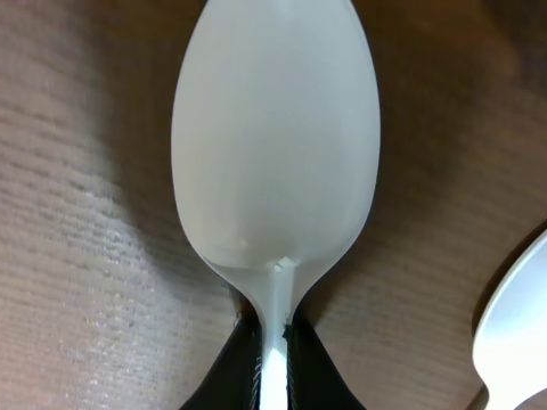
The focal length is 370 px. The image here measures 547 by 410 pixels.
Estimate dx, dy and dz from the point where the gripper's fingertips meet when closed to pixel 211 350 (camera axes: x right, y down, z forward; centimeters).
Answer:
(-1.5, 0.6, 0.7)

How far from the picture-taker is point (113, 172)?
0.234 feet

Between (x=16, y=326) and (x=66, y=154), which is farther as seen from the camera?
(x=16, y=326)

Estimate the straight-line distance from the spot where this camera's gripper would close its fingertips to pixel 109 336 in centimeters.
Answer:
4.2

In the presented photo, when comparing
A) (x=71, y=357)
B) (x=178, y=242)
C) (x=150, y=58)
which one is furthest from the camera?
(x=71, y=357)

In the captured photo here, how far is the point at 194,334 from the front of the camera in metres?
0.10

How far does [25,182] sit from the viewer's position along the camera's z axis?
7.2 cm

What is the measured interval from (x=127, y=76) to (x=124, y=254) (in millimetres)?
40

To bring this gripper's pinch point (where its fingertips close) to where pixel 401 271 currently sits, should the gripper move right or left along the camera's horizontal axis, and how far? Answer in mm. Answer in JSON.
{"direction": "right", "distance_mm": 32}

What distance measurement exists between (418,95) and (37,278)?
0.09 metres

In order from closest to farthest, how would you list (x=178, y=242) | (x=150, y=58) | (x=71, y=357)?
1. (x=150, y=58)
2. (x=178, y=242)
3. (x=71, y=357)

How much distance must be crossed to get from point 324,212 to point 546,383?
88mm

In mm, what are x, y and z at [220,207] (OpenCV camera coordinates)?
(-10, 1, 72)

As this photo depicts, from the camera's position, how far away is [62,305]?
0.09 metres

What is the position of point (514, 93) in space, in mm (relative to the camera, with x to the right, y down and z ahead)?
(42, -19, 64)

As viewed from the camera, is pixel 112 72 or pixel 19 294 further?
pixel 19 294

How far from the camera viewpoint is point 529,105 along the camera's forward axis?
65 millimetres

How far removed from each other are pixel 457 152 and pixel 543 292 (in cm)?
4.4

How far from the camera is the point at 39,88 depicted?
0.06 meters

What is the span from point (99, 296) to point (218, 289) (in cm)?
3.0

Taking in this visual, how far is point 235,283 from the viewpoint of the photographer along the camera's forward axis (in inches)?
3.30

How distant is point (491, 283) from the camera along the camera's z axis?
8.9 cm

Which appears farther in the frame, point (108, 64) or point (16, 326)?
point (16, 326)

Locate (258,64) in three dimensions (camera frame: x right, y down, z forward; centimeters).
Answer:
(-0.2, -2.2, 5.9)

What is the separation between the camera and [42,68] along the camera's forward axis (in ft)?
0.20

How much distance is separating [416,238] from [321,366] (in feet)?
0.11

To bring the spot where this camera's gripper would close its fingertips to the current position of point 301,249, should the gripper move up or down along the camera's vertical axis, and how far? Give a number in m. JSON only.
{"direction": "up", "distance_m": 0.024}
